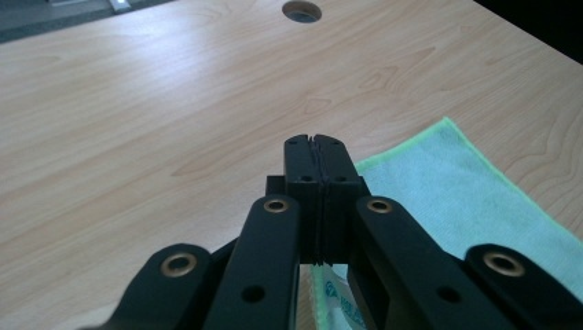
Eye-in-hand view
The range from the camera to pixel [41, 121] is 9 in.
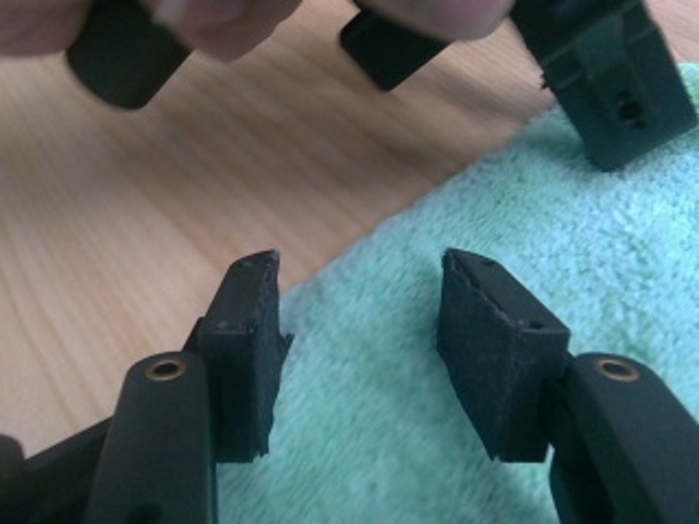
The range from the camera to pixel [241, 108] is 6 in.
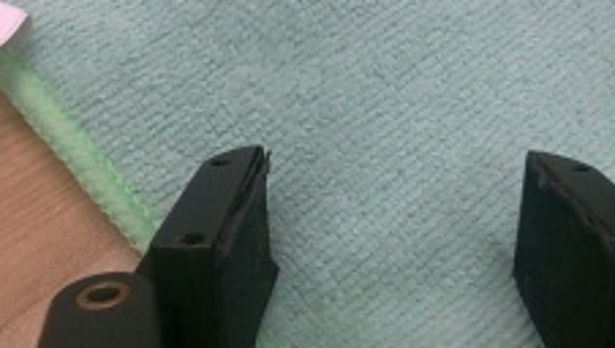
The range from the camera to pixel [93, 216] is 4 in.
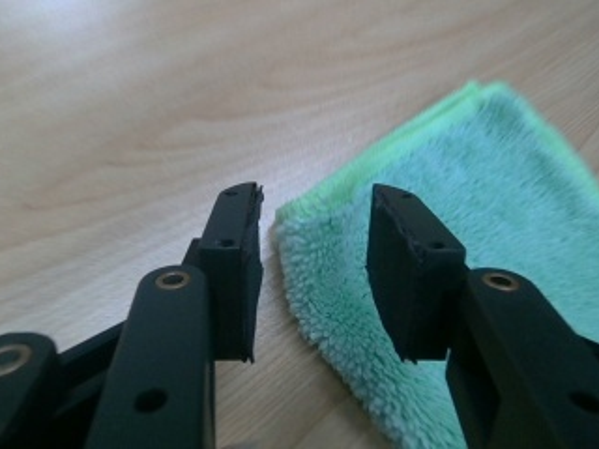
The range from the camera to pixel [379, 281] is 4 in.
